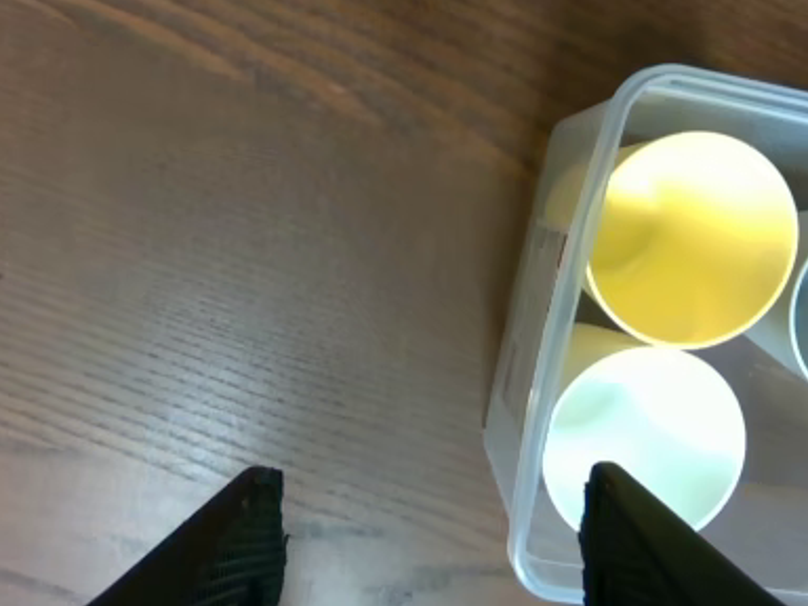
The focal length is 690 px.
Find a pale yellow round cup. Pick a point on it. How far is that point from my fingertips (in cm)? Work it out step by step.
Where the fingertips would meet: at (412, 499), depth ≈ 9.5 cm
Pale yellow round cup: at (695, 238), depth ≈ 28.4 cm
Forward = object depth - fingertip depth = 28.4 - 9.5 = 18.9 cm
Right of the fingertips ≈ 11.6 cm
Down from the fingertips ≈ -4.2 cm
Distance = sqrt(forward^2 + right^2 + down^2) = sqrt(18.9^2 + 11.6^2 + (-4.2)^2) = 22.6 cm
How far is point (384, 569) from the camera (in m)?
0.332
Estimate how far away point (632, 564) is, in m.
0.073
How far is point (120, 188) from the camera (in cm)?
29.2
